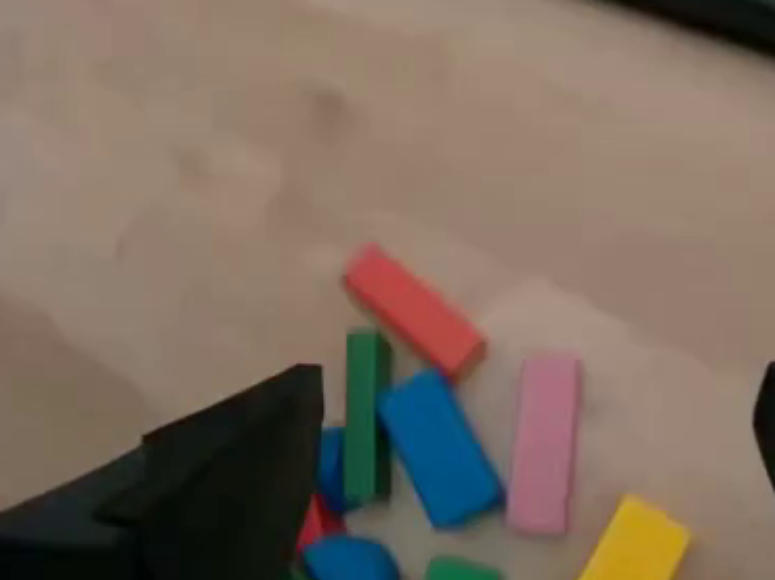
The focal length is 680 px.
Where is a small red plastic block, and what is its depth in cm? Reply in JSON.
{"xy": [404, 301], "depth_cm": 31.8}
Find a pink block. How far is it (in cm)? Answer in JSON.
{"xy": [549, 389], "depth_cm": 29.4}
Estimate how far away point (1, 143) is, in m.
0.414
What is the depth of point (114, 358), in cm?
34.7
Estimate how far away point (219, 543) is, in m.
0.072
